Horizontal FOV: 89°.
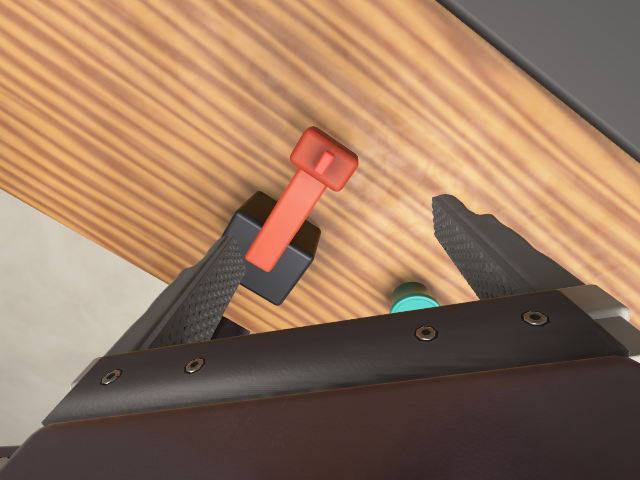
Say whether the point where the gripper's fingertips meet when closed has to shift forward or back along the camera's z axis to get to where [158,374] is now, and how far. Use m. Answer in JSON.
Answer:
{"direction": "back", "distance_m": 0.113}

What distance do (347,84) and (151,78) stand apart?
274mm

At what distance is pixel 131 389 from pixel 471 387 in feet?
0.221

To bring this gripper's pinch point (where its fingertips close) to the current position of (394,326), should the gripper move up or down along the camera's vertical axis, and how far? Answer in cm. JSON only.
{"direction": "down", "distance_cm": 2.1}

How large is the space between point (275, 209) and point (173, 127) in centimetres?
22.2

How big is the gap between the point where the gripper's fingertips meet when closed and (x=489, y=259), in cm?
9.2

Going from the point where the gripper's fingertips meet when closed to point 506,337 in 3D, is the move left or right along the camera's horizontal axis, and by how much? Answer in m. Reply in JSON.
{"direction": "right", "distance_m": 0.027}

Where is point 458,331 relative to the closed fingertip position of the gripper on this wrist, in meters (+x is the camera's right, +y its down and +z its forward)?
(0.020, 0.020, -0.121)

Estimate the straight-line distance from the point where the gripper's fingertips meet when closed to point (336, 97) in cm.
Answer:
31.9

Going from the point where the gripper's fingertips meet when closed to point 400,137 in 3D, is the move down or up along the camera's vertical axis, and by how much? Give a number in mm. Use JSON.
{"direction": "up", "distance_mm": 140}

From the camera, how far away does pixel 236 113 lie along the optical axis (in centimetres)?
46.3

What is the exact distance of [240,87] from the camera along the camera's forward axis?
1.473 ft

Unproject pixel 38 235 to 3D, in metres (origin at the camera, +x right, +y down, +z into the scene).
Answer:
(-1.312, -0.021, 1.521)

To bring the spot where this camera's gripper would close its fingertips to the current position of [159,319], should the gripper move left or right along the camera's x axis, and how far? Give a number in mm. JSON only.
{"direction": "left", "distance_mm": 65}

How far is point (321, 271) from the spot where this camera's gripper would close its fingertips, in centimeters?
36.9

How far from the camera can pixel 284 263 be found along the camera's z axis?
0.431 m

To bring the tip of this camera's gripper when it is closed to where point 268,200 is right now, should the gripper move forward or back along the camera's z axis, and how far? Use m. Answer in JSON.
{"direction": "forward", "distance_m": 0.300}

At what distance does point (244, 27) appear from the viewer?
420 millimetres

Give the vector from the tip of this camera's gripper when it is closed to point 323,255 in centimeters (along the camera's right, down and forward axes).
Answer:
(-0.2, 2.8, 35.2)

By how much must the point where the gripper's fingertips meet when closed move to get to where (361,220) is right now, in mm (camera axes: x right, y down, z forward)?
(57, -28, 321)
